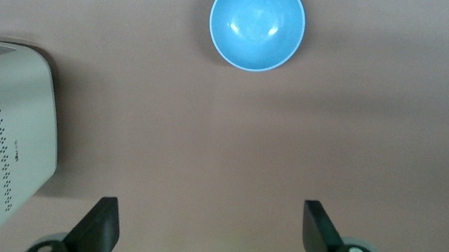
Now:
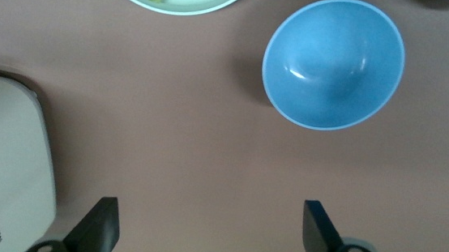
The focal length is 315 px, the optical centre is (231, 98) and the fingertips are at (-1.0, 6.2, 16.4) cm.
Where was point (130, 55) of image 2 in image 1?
[119, 27]
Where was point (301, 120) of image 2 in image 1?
[240, 64]
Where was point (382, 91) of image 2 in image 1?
[294, 40]
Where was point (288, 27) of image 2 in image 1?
out of view
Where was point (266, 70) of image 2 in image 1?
[212, 27]
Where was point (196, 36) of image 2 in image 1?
[166, 12]
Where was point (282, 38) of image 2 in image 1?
[221, 3]
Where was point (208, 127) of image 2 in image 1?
[178, 83]
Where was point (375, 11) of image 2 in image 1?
out of view
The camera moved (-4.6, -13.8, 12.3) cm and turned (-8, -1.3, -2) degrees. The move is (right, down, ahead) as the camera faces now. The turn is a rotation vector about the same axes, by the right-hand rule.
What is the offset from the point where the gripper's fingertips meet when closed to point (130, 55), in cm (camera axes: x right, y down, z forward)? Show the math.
Same point in image 1: (119, 27)
Lens distortion: small
With the camera's turn undone = (119, 27) rotated by (8, 1.3, 2) degrees = (126, -24)
Disparity in y = -24 - 55 = -79 px
Pixels from centre = -24 - 98 = -122 px
Depth = (focal length * move down - pixels from centre * move ahead) / disparity = (315 * (-13.8) - (-122) * 12.3) / (-79) = (-4347 - (-1500.6)) / (-79) = -2846.4 / (-79) = 36.0 cm
Right of the camera = (x - centre x) * depth / focal length = (130 - 231) * 36.0 / 315 = -11.5 cm
Down from the camera = (y - centre y) * depth / focal length = (55 - 98) * 36.0 / 315 = -4.9 cm
From the fingertips = (right, down, depth) - fingertips = (-11.5, -4.9, 36.0) - (-1.0, 6.2, 16.4) = (-10.5, -11.1, 19.6) cm
Would the fingertips close on that exact spot? no
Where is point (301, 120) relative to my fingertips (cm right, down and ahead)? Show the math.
Same point in image 1: (240, 64)
Lens distortion: small
With the camera's turn undone = (240, 64) rotated by (8, 1.3, 2) degrees = (249, 19)
Disparity in y = 19 - 120 = -101 px
Pixels from centre = 19 - 98 = -79 px
Depth = (focal length * move down - pixels from centre * move ahead) / disparity = (315 * (-13.8) - (-79) * 12.3) / (-101) = (-4347 - (-971.7)) / (-101) = -3375.3 / (-101) = 33.4 cm
Right of the camera = (x - centre x) * depth / focal length = (301 - 231) * 33.4 / 315 = 7.4 cm
Down from the camera = (y - centre y) * depth / focal length = (120 - 98) * 33.4 / 315 = 2.3 cm
From the fingertips = (right, down, depth) - fingertips = (7.4, 2.3, 33.4) - (-1.0, 6.2, 16.4) = (8.4, -3.9, 17.0) cm
Would the fingertips close on that exact spot? no
